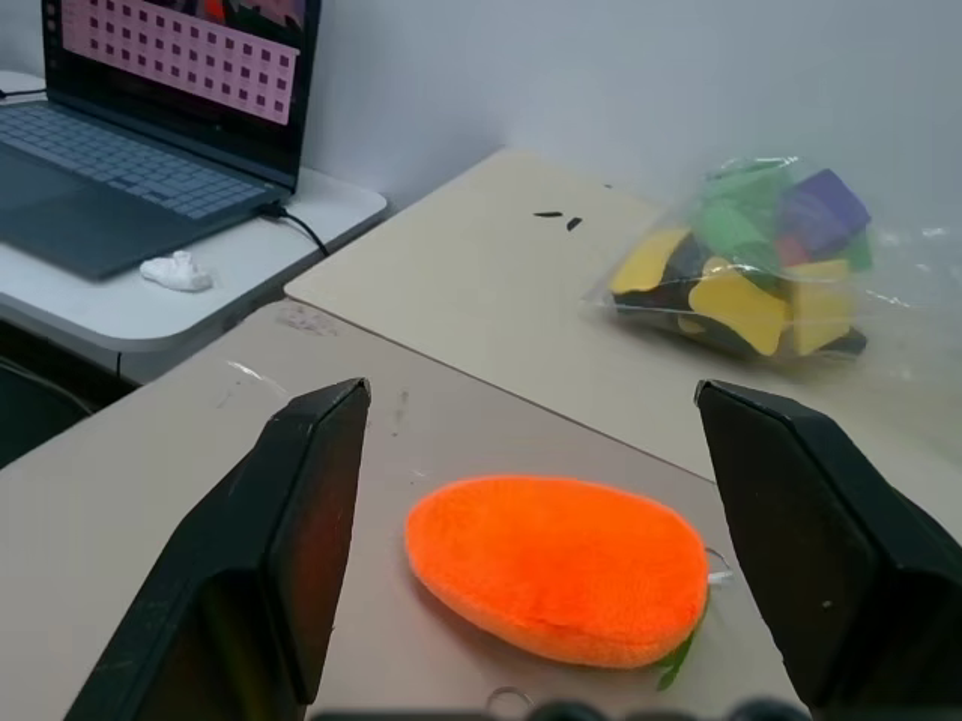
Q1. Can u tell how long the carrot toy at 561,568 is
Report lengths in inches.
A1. 3.8 in

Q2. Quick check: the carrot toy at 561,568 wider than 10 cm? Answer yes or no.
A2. No

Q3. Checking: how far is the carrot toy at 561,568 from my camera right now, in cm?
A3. 17.5 cm

